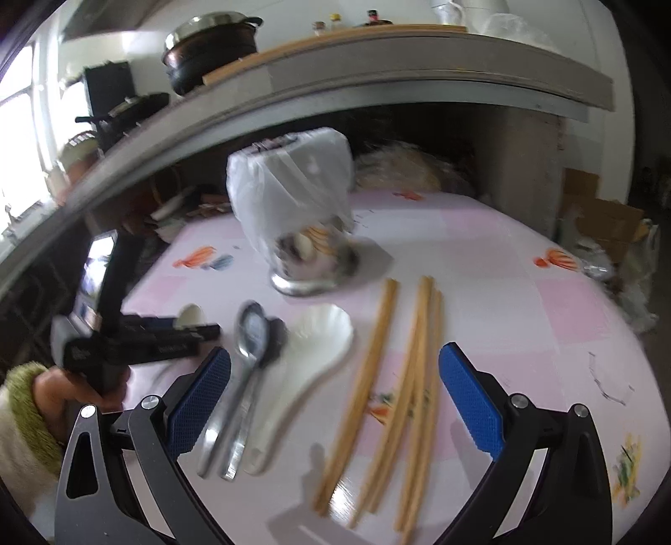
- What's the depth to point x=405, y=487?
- about 11.9 cm
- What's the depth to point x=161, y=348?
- about 16.3 cm
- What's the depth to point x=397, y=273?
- about 29.7 cm
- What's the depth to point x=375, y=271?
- about 30.8 cm
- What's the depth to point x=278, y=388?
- about 20.5 cm
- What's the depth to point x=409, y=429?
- about 15.5 cm
